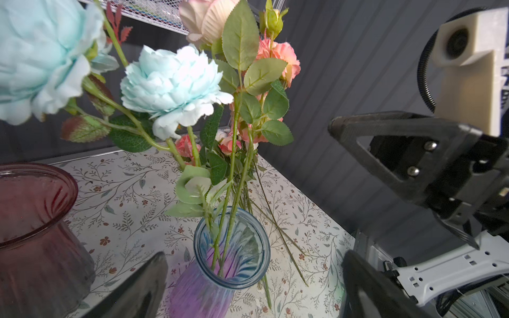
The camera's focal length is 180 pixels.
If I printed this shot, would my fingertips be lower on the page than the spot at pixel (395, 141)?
Yes.
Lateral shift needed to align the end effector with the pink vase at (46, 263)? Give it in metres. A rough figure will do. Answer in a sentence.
Compared with the fingertips, the pink vase at (46, 263) sits off to the side by 0.24 metres left.
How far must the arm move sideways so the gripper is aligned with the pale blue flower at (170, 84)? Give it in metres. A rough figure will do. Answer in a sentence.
Measured left/right from the fingertips, the pale blue flower at (170, 84) sits 0.05 metres left.
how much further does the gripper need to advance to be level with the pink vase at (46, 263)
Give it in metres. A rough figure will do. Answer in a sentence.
The gripper's remaining advance to be level with the pink vase at (46, 263) is 0.07 metres.
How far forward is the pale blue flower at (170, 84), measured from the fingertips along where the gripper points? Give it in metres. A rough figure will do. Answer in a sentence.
Along the gripper's pointing direction, the pale blue flower at (170, 84) lies ahead of the fingertips by 0.06 metres.
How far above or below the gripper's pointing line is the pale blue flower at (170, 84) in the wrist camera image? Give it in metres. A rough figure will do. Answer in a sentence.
In the wrist view, the vertical jog that puts the tool tip in line with the pale blue flower at (170, 84) is 0.08 metres up.
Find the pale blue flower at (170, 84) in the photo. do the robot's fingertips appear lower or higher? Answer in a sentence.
The robot's fingertips are lower in the photo.
